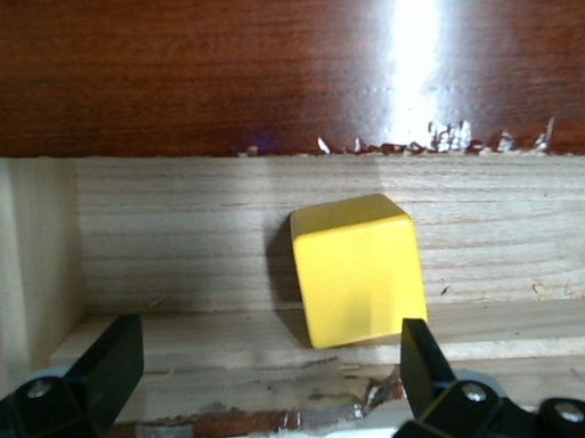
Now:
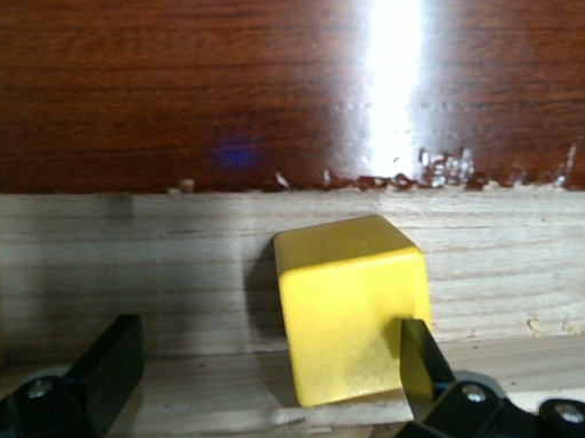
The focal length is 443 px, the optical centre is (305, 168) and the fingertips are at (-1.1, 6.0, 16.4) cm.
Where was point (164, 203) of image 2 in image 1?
[218, 179]
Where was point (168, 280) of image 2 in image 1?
[219, 245]
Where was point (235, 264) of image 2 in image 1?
[274, 232]
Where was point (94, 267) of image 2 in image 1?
[157, 234]
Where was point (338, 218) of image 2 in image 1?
[362, 193]
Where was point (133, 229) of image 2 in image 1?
[191, 202]
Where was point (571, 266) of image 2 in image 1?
[572, 236]
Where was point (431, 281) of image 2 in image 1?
[445, 248]
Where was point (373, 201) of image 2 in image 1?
[393, 178]
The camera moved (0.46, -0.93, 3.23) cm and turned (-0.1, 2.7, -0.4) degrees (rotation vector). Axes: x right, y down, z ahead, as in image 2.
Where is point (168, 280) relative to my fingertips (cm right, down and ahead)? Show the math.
Same point in image 1: (219, 245)
Lens distortion: small
Without the rotation = (219, 245) rotated by (0.1, -2.7, 0.4) degrees = (197, 244)
Parallax in y = 244 - 280 = -36 px
Pixels from centre = 244 - 168 = 76 px
Depth = (focal length * move down - pixels from centre * move ahead) / parallax = (443 * (-0.93) - 76 * 3.23) / (-36) = (-411.99 - 245.48) / (-36) = -657.47 / (-36) = 18.3 cm
Right of the camera = (x - centre x) * depth / focal length = (168 - 305) * 18.3 / 443 = -5.7 cm
Down from the camera = (y - centre y) * depth / focal length = (280 - 168) * 18.3 / 443 = 4.6 cm
From the fingertips = (right, down, depth) - fingertips = (-5.7, 4.6, 18.3) - (-1.1, 6.0, 16.4) = (-4.6, -1.4, 1.9) cm
If I closed now, would that point be between the fingertips? no
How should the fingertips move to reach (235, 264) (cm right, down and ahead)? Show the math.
Same point in image 1: (274, 232)
Lens distortion: small
Without the rotation = (274, 232) rotated by (0.1, -2.7, 0.4) degrees = (253, 231)
Parallax in y = 231 - 264 = -33 px
Pixels from centre = 231 - 168 = 63 px
Depth = (focal length * move down - pixels from centre * move ahead) / parallax = (443 * (-0.93) - 63 * 3.23) / (-33) = (-411.99 - 203.49) / (-33) = -615.48 / (-33) = 18.7 cm
Right of the camera = (x - centre x) * depth / focal length = (235 - 305) * 18.7 / 443 = -3.0 cm
Down from the camera = (y - centre y) * depth / focal length = (264 - 168) * 18.7 / 443 = 4.1 cm
From the fingertips = (right, down, depth) - fingertips = (-3.0, 4.1, 18.7) - (-1.1, 6.0, 16.4) = (-1.9, -1.9, 2.3) cm
If I closed now, would that point be between the fingertips? no
